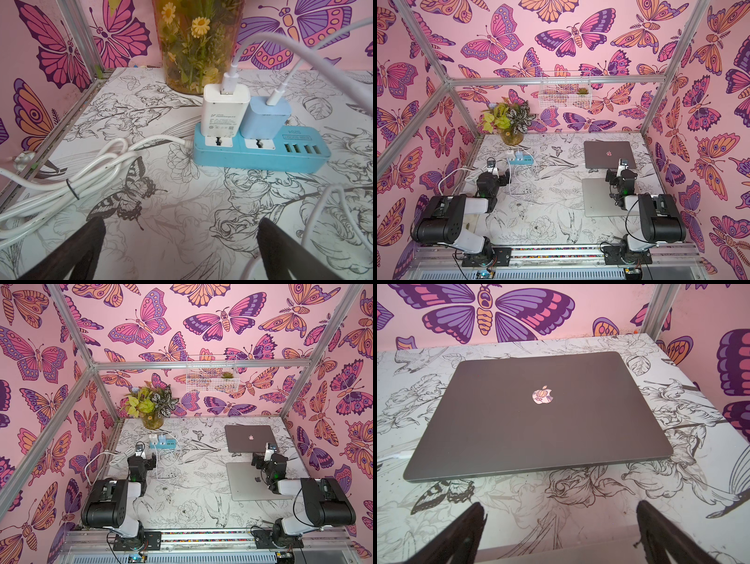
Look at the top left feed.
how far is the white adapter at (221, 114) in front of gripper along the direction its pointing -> The approach depth from the fingertips to the white adapter at (221, 114) is about 10.2 centimetres.
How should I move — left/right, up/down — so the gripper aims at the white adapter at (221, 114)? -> To line the gripper up with the white adapter at (221, 114), it should move 4.4 centimetres to the right and 3.1 centimetres up.
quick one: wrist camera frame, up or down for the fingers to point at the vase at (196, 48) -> From the wrist cam's viewpoint, getting the tool on the vase at (196, 48) means going up.
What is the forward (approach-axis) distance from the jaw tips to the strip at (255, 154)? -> The approach depth from the fingertips to the strip at (255, 154) is about 9.7 centimetres.
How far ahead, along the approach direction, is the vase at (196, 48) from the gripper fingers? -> The along-axis distance from the fingertips to the vase at (196, 48) works out to 22.5 centimetres.
